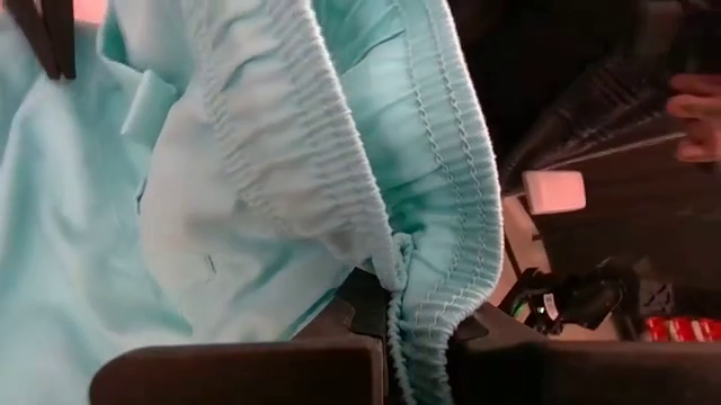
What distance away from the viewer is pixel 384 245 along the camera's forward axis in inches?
3.31

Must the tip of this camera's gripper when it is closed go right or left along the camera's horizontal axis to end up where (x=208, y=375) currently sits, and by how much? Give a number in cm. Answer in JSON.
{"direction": "left", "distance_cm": 2.5}

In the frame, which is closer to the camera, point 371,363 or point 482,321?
point 371,363

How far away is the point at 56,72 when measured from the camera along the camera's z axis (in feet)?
0.700

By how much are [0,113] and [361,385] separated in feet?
0.897

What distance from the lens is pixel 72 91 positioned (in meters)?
0.221

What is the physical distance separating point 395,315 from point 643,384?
0.039 m

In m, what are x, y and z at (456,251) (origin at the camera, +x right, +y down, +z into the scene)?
(0.022, 0.011, 0.087)

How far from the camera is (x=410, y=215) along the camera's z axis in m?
0.100

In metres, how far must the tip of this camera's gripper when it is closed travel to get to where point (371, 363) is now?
0.075

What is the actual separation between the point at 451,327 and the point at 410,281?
19 millimetres

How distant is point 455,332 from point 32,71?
27.7 centimetres

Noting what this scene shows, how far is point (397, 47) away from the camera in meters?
0.099

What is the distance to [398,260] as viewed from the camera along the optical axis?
0.083m

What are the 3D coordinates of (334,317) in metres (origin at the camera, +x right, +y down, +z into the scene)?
(-0.005, 0.020, 0.066)

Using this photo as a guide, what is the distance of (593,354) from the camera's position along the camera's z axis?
0.114 feet

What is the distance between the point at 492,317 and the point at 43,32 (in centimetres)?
25.3

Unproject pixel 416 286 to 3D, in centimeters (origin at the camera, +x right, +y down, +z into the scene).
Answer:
(1.2, 1.7, 8.0)

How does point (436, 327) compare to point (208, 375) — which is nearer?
point (208, 375)

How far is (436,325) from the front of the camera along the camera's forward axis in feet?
0.209

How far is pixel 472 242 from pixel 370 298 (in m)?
0.030

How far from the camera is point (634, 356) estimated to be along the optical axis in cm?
3.5

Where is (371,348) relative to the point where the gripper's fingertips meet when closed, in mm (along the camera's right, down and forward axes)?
(-9, -5, -74)
